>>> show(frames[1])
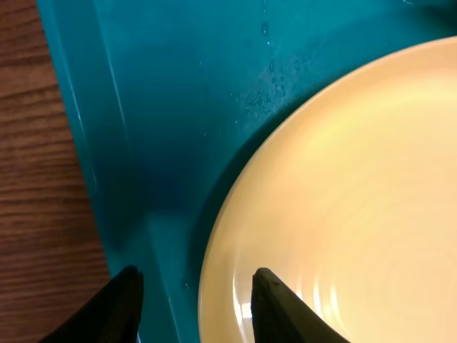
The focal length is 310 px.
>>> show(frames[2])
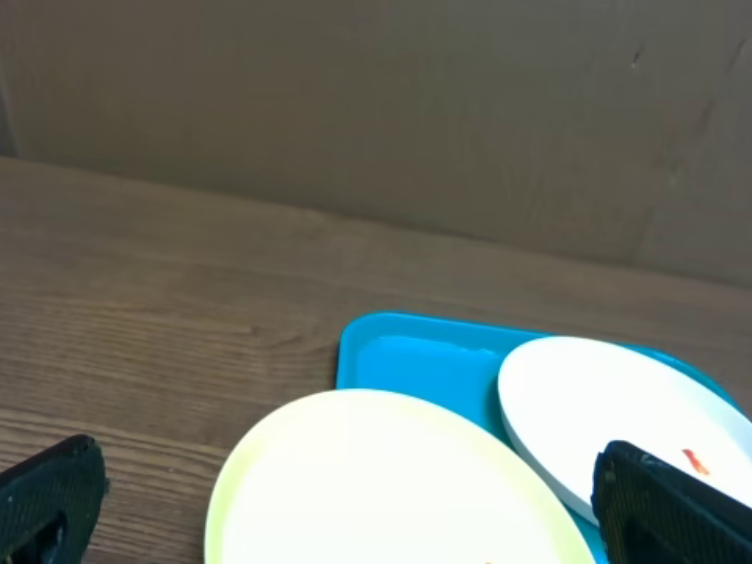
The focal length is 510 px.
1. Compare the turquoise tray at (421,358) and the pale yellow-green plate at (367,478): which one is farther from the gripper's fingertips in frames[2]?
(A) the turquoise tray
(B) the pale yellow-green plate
A
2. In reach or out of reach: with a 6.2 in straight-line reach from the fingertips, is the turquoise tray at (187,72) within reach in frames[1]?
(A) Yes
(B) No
A
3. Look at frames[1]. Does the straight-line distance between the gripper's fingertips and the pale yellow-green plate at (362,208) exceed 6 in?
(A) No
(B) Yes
A
